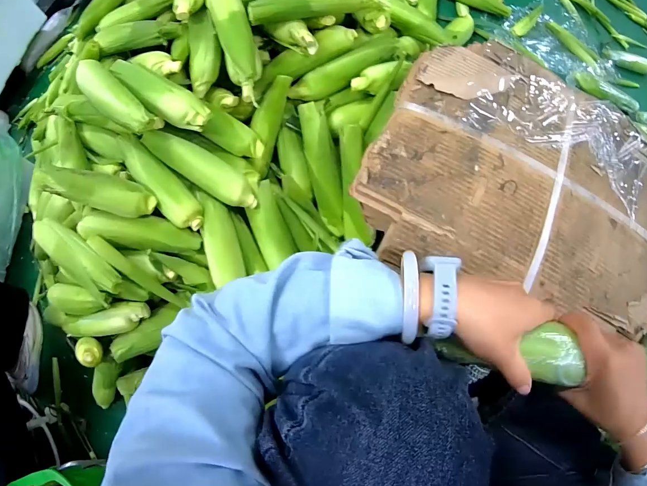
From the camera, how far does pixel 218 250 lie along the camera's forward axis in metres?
0.510

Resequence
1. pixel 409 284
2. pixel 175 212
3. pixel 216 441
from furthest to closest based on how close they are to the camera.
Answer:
1. pixel 175 212
2. pixel 409 284
3. pixel 216 441

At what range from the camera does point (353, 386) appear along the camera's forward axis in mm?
159

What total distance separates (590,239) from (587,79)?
23.39 inches

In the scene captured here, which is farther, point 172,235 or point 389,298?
point 172,235

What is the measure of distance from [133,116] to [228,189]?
0.191 m

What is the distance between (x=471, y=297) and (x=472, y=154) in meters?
0.230

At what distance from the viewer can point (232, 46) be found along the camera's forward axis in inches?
17.82

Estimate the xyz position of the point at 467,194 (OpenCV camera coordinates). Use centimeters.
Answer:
(16.7, -5.7, 37.6)

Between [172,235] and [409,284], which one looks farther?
[172,235]

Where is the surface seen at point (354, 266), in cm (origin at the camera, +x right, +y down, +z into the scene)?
(2.2, 1.7, 24.6)

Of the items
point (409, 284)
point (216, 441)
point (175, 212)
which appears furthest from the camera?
point (175, 212)

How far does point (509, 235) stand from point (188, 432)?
0.370 m

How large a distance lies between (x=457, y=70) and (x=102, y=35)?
0.628 meters

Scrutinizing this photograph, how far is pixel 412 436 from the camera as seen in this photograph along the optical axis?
0.123m

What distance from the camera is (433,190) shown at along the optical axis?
381 mm

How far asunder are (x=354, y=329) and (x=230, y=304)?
97 mm

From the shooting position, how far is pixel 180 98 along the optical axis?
0.464 meters

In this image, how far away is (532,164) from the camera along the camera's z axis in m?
0.370

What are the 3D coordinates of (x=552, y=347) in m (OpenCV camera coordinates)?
(0.190, 0.089, 0.233)

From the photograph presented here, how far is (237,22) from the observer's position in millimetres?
445

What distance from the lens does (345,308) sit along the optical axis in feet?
0.765

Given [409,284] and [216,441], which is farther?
[409,284]
